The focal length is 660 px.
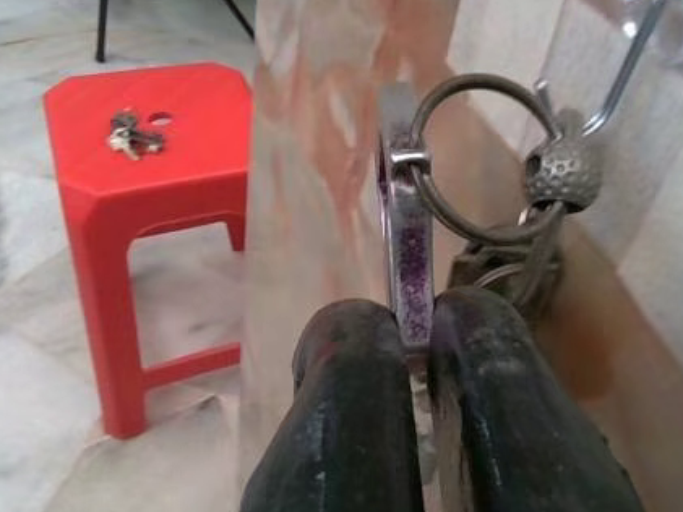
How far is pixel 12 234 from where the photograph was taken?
4.168 ft

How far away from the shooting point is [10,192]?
135.2 centimetres

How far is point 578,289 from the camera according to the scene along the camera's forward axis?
0.406 feet

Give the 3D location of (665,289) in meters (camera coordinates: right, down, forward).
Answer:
(0.055, 0.006, 0.107)

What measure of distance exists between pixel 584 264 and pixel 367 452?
0.076m

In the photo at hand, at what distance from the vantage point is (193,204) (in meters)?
0.794

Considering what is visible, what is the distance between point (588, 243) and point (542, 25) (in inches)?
1.70

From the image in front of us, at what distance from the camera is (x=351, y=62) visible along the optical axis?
21.7cm

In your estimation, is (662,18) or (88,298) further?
(88,298)

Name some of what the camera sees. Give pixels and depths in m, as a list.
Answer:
- hook (638, 41): 0.105 m

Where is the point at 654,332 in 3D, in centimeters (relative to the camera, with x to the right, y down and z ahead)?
(5.5, 1.3, 11.0)

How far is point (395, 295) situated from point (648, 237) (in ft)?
0.147

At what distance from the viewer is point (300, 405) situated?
0.234 ft

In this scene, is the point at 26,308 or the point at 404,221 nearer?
the point at 404,221

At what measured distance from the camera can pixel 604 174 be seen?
11.5 centimetres

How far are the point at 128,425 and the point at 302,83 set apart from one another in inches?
32.81

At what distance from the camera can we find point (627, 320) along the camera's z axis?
115mm

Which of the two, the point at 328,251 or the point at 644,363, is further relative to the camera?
the point at 328,251
